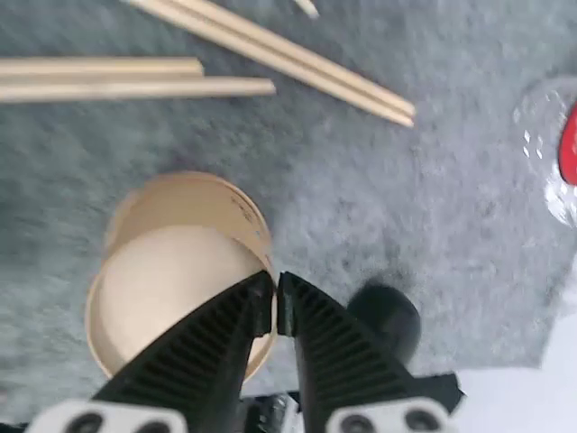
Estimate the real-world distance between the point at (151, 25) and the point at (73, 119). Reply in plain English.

The distance separating the point at (151, 25) and the point at (73, 119) is roughly 4.8 cm.

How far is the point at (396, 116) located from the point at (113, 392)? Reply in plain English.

The Euclidean distance from the point at (396, 116) to the point at (113, 392) measures 18.1 cm.

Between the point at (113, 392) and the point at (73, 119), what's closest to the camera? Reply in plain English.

Looking at the point at (113, 392) and the point at (73, 119), what sits nearer the lens is the point at (113, 392).

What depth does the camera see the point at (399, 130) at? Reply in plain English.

Looking through the camera, the point at (399, 130) is about 22.0 cm away.

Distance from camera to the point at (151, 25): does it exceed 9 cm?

yes

